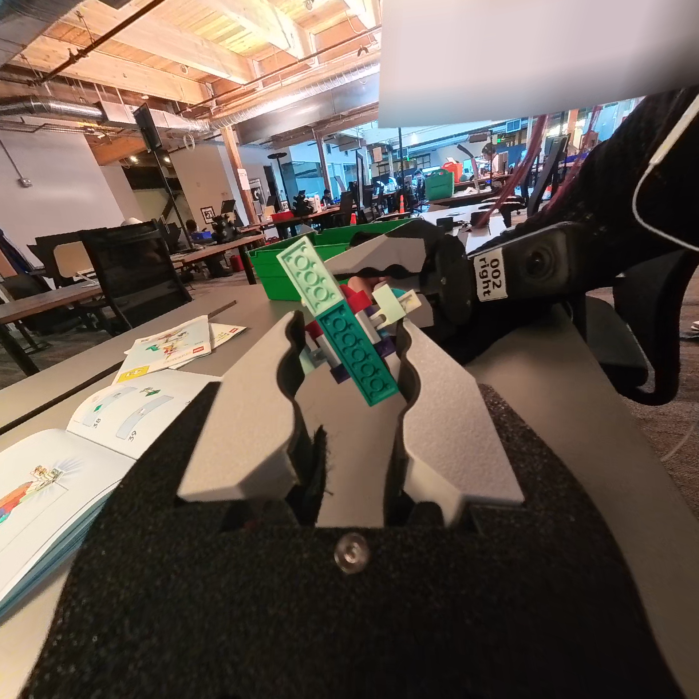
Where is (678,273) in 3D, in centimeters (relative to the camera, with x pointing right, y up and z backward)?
(60.3, 14.0, -53.7)

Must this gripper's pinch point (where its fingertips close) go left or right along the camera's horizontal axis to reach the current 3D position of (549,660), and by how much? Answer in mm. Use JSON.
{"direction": "right", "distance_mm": 27}

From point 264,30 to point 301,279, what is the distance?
5.742 meters

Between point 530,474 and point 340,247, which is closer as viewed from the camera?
point 530,474

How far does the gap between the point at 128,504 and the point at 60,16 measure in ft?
13.951

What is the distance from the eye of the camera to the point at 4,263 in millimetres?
3551

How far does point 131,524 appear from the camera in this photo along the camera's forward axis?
57 millimetres

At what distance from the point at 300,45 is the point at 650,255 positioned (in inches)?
250.01

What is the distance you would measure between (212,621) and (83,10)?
5.555 m

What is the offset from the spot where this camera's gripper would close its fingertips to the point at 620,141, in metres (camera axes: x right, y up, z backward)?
(0.255, 0.181, -0.124)

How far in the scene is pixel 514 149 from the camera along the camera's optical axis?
4441 mm

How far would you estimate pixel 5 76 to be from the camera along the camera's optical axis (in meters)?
3.588

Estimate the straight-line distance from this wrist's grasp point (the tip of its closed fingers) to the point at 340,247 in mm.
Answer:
315

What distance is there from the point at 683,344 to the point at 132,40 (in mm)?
6213

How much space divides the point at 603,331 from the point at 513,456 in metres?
0.943

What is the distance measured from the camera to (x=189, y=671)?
0.125ft

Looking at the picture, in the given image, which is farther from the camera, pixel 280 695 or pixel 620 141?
pixel 620 141

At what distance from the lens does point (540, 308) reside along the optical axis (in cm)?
34.6

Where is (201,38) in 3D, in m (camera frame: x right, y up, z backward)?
(-2.238, 4.716, -4.446)

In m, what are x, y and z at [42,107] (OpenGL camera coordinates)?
(-4.171, 3.287, -3.979)

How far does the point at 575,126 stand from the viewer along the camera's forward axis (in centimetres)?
323.1

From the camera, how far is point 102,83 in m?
4.587

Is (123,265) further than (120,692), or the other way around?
(123,265)

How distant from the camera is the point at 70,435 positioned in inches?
11.16

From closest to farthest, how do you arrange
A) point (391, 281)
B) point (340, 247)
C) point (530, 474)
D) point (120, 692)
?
point (120, 692) → point (530, 474) → point (391, 281) → point (340, 247)

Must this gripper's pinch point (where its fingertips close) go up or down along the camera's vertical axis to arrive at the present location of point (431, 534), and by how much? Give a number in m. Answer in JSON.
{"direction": "down", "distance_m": 0.048}

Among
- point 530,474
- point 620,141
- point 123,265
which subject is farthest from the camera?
point 123,265
